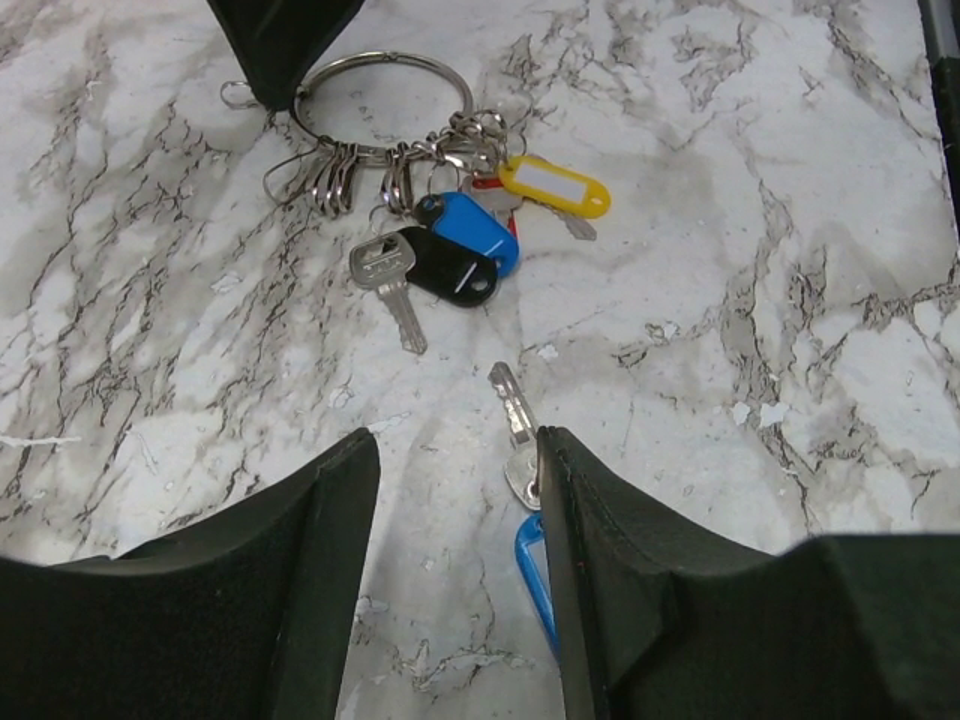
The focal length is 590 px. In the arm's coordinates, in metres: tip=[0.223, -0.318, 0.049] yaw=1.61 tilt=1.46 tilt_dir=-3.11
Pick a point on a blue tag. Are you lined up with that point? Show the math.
Blue tag: pixel (455, 216)
Where the gripper would land if lowered vertically: (460, 494)
Offset right in the picture ≈ -0.003 m
Offset up in the picture ≈ 0.108 m
Picture right, in the arm's axes = (cos(yaw), sin(yaw)) = (cos(1.61), sin(1.61)) = (-0.039, 0.999)
Picture up, in the arm's axes = (-sin(yaw), cos(yaw)) = (-0.999, -0.039)
Move = offset right × picture right + offset up × picture up = -0.003 × (-0.039, 0.999) + 0.108 × (-0.999, -0.039) = (-0.108, -0.007) m
New position = tip + move = (0.223, -0.318) + (-0.108, -0.007) = (0.115, -0.325) m
Length of the move = √((-0.108)² + (-0.007)²) = 0.108 m
Lined up (within 0.02 m)? 0.108 ≥ 0.02, so no
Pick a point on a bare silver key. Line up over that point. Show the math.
Bare silver key: pixel (521, 465)
Where the gripper would land if lowered vertically: (460, 494)
Offset right in the picture ≈ 0.019 m
Offset up in the picture ≈ 0.009 m
Picture right, in the arm's axes = (cos(yaw), sin(yaw)) = (cos(1.61), sin(1.61)) = (-0.039, 0.999)
Picture up, in the arm's axes = (-sin(yaw), cos(yaw)) = (-0.999, -0.039)
Move = offset right × picture right + offset up × picture up = 0.019 × (-0.039, 0.999) + 0.009 × (-0.999, -0.039) = (-0.010, 0.019) m
New position = tip + move = (0.223, -0.318) + (-0.010, 0.019) = (0.213, -0.299) m
Length of the move = √((-0.010)² + 0.019²) = 0.021 m
Lined up before moving (within 0.02 m)? 0.021 ≥ 0.02, so no
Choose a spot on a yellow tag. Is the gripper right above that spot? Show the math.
Yellow tag: pixel (567, 191)
Where the gripper would land if lowered vertically: (460, 494)
Offset right in the picture ≈ 0.043 m
Offset up in the picture ≈ 0.127 m
Picture right, in the arm's axes = (cos(yaw), sin(yaw)) = (cos(1.61), sin(1.61)) = (-0.039, 0.999)
Picture up, in the arm's axes = (-sin(yaw), cos(yaw)) = (-0.999, -0.039)
Move = offset right × picture right + offset up × picture up = 0.043 × (-0.039, 0.999) + 0.127 × (-0.999, -0.039) = (-0.129, 0.038) m
New position = tip + move = (0.223, -0.318) + (-0.129, 0.038) = (0.094, -0.280) m
Length of the move = √((-0.129)² + 0.038²) = 0.134 m
Lined up (within 0.02 m)? 0.134 ≥ 0.02, so no
